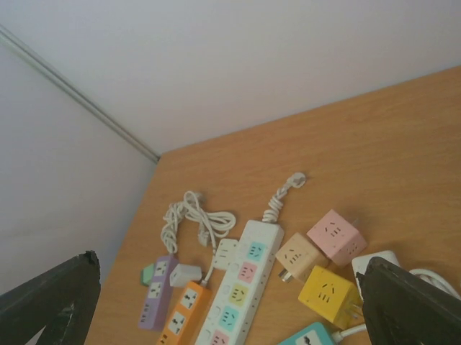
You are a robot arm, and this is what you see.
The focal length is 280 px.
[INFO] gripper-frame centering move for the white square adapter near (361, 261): right by 18.2 cm, then down by 21.3 cm
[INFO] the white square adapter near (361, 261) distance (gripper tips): 36.0 cm
